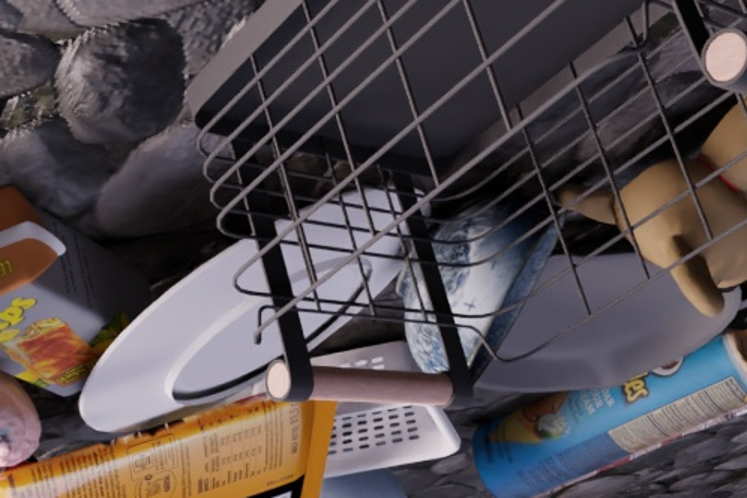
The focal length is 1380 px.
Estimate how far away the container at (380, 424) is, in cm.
86.3
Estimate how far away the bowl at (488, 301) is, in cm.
72.7
